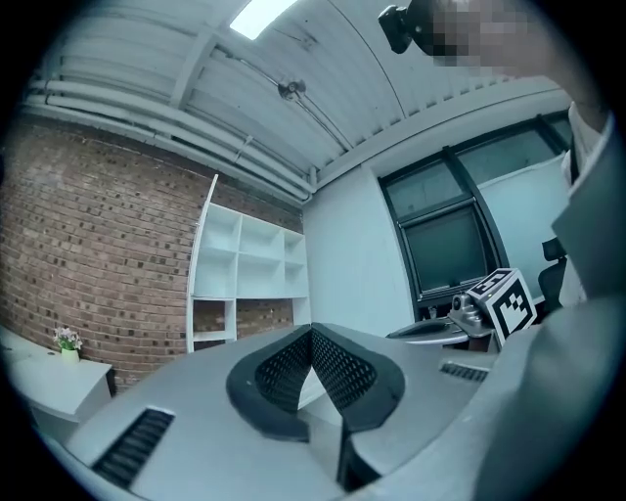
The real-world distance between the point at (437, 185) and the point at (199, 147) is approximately 261 centimeters.
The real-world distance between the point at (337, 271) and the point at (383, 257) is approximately 51 centimeters.
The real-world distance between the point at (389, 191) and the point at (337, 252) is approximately 110 centimeters.
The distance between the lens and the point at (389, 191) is 176 centimeters.
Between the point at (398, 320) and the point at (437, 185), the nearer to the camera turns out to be the point at (398, 320).
